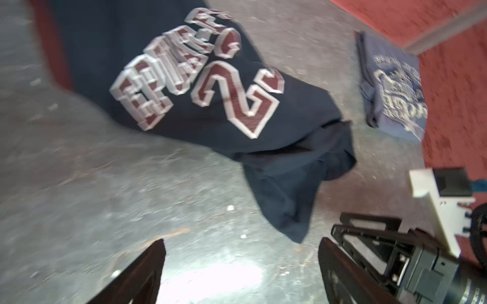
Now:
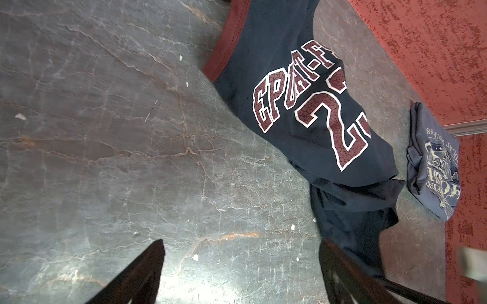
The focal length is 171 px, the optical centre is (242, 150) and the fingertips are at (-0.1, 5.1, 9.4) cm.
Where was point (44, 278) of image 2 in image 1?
out of view
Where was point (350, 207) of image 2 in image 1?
[268, 172]
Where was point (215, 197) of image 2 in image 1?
[124, 209]
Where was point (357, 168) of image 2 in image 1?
[273, 129]
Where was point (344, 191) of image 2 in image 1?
[260, 157]
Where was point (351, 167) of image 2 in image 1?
[265, 130]
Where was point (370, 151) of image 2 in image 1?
[286, 107]
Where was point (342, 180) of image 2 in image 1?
[259, 147]
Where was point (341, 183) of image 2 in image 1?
[259, 150]
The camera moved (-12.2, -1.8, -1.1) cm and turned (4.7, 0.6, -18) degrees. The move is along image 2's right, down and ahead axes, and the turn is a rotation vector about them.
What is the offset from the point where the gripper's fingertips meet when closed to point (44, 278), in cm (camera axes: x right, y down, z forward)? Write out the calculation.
In image 1: out of view, so can't triangulate
Estimated depth ≈ 13.3 cm
Right of the camera ≈ -15.5 cm
Down from the camera ≈ 9.3 cm
From the fingertips = (right, down, depth) - fingertips = (-15.5, 9.3, 13.3) - (-0.1, 5.1, 9.4) = (-15.4, 4.2, 3.9) cm
If I closed now, would that point be between the fingertips? no
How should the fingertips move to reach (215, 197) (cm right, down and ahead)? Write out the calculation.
In image 1: (124, 209)
Lens distortion: small
With the camera's turn undone = (124, 209) rotated by (-4.7, -0.6, 18) degrees = (103, 184)
Shift in x = 103 - 215 = -112 px
Pixels from centre = 103 - 242 = -139 px
Depth = (focal length × move right - pixels from centre × move ahead) / shift = (171 × (-12.2) - (-139) × (-1.1)) / (-112) = (-2086.2 - 152.9) / (-112) = -2239.1 / (-112) = 20.0 cm
Right of the camera ≈ -3.1 cm
Down from the camera ≈ 5.1 cm
From the fingertips = (right, down, depth) - fingertips = (-3.1, 5.1, 20.0) - (-0.1, 5.1, 9.4) = (-3.0, 0.0, 10.6) cm
If I closed now, would that point be between the fingertips? no
